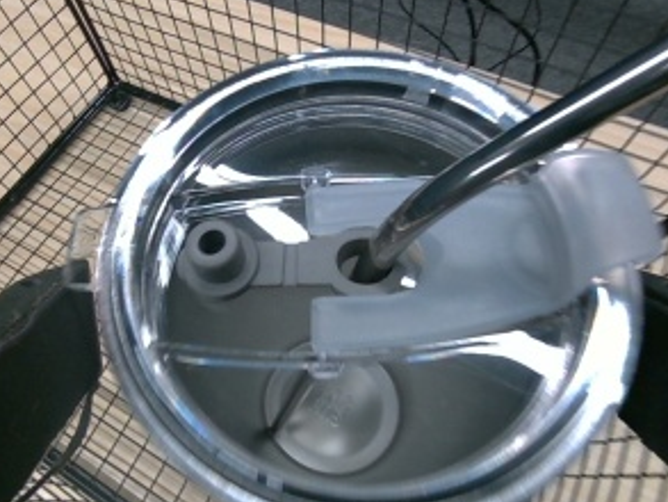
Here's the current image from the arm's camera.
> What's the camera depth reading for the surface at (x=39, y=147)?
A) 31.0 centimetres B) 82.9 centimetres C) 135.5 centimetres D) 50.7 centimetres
A)
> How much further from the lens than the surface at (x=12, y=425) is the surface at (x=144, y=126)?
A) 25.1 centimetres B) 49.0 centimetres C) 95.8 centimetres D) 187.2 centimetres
A)
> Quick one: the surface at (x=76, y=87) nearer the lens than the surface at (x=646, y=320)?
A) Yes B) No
B)
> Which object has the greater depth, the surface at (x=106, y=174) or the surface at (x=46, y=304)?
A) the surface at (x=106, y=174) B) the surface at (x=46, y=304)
A)
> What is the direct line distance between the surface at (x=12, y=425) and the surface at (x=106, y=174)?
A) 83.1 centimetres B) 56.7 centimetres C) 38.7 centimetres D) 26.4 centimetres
D)
